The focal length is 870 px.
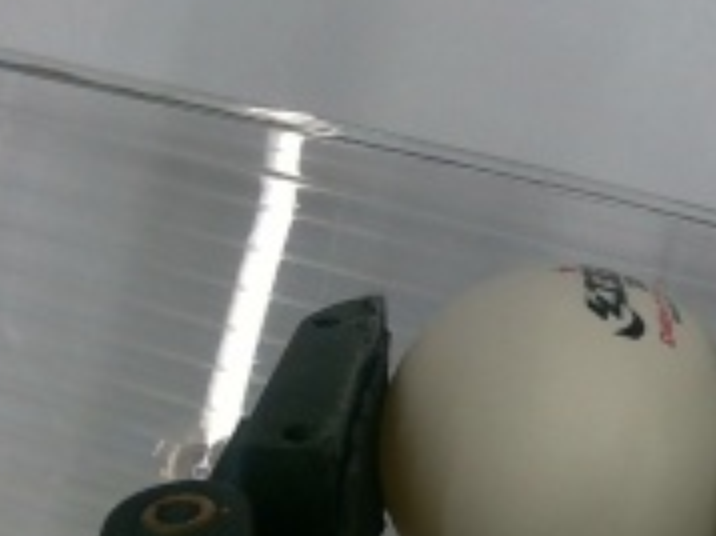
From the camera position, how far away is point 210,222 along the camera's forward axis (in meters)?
0.229

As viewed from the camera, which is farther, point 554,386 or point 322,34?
point 322,34

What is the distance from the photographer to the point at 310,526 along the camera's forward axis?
6.5 cm

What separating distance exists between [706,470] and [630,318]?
0.015 metres

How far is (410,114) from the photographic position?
0.218 m

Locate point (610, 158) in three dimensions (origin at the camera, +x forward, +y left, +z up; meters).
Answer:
(0.205, -0.061, 0.027)

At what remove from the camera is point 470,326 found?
3.07 inches

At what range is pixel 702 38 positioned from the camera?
0.200 metres

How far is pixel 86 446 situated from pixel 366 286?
8.6cm

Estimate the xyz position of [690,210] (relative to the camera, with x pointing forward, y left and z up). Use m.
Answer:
(0.199, -0.079, 0.014)

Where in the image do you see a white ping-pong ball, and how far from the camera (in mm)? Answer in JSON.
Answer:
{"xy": [562, 450], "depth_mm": 69}

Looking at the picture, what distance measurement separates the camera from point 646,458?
68 millimetres

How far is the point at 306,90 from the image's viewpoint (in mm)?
225

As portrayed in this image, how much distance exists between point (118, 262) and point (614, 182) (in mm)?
128

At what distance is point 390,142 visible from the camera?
218 millimetres

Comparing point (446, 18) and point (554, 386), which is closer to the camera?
point (554, 386)

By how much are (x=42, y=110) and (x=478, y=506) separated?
203mm
